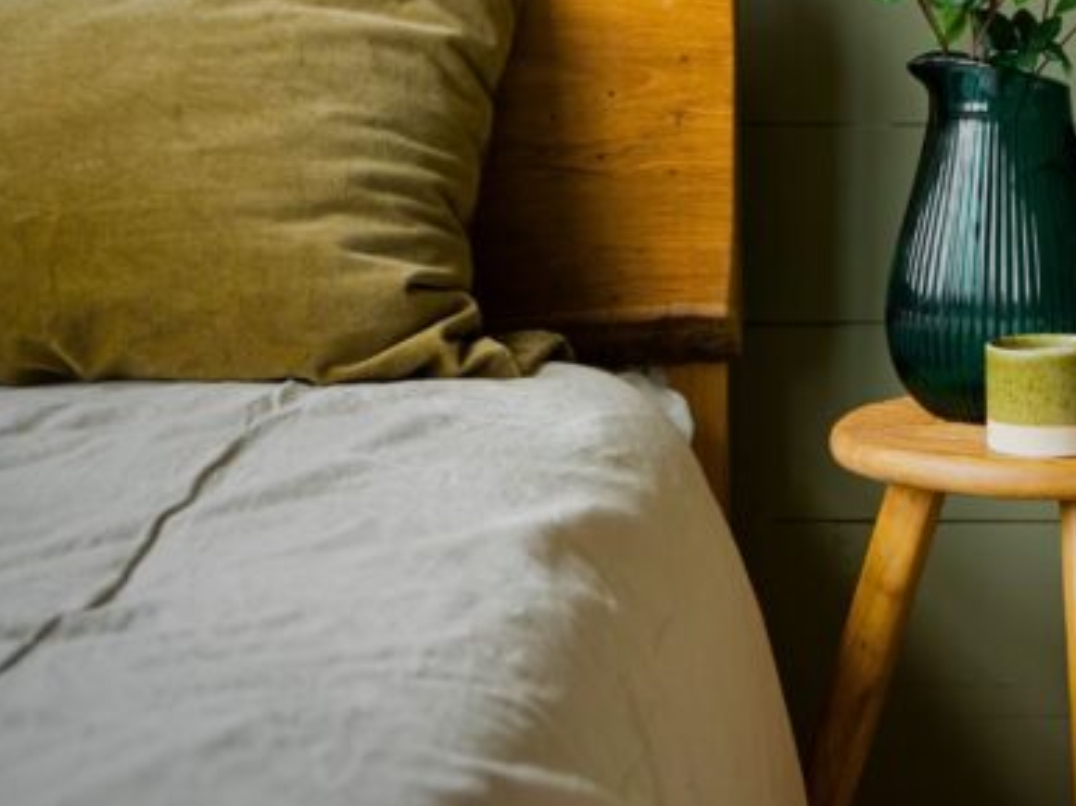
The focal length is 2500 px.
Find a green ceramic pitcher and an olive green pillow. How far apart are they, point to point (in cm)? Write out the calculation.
Green ceramic pitcher: at (1005, 229), depth ~ 169.8 cm
Olive green pillow: at (107, 159), depth ~ 159.6 cm
Gap across the image ~ 58.5 cm
Depth gap = 169.8 - 159.6 = 10.2 cm
Total distance = sqrt(gap across the image**2 + depth gap**2) = sqrt(58.5**2 + 10.2**2) = 59.4 cm
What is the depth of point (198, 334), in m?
1.567
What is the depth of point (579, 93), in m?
1.859
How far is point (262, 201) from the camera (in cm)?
160.1
